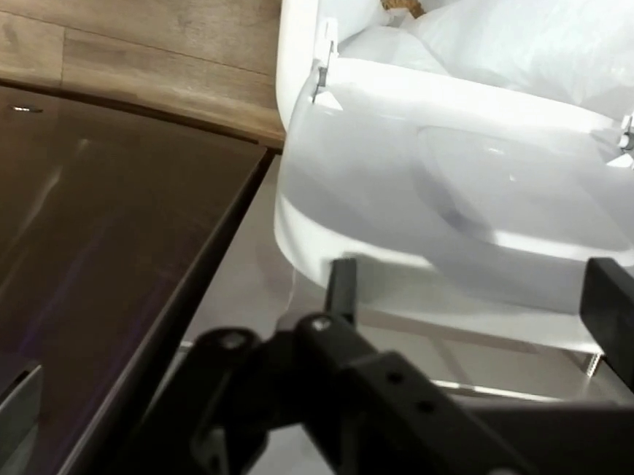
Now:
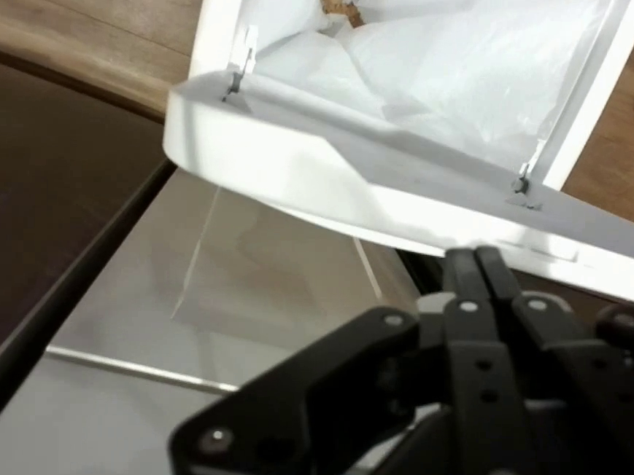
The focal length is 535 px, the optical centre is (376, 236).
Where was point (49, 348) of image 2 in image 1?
[183, 343]
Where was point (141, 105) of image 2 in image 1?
[221, 126]
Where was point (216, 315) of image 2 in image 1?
hidden
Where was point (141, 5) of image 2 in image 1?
[211, 31]
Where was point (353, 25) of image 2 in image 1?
[415, 15]
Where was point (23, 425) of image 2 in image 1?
hidden
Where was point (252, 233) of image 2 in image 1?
hidden
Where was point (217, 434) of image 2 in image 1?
on the gripper
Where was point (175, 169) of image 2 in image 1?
[262, 179]
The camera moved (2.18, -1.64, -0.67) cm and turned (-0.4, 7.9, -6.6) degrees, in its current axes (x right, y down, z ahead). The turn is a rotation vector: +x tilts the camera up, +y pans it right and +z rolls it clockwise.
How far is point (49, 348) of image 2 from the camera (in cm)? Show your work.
Same point in image 1: (183, 343)
Lens distortion: small
Without the rotation = (183, 343) rotated by (0.4, -7.9, 6.6) degrees = (83, 317)
Parallax in x = 83 - 49 = 34 px
Pixels from centre = 83 - 376 = -293 px
Depth = (focal length * move right - pixels from centre * move ahead) / parallax = (535 * 2.18 - (-293) * (-0.67)) / 34 = (1166.3 - 196.31) / 34 = 969.99 / 34 = 28.5 cm
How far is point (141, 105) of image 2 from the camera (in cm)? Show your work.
Same point in image 1: (221, 126)
Lens distortion: small
Without the rotation = (221, 126) rotated by (0.4, -7.9, 6.6) degrees = (152, 94)
Parallax in x = 152 - 141 = 11 px
Pixels from centre = 152 - 376 = -224 px
Depth = (focal length * move right - pixels from centre * move ahead) / parallax = (535 * 2.18 - (-224) * (-0.67)) / 11 = (1166.3 - 150.08) / 11 = 1016.22 / 11 = 92.4 cm
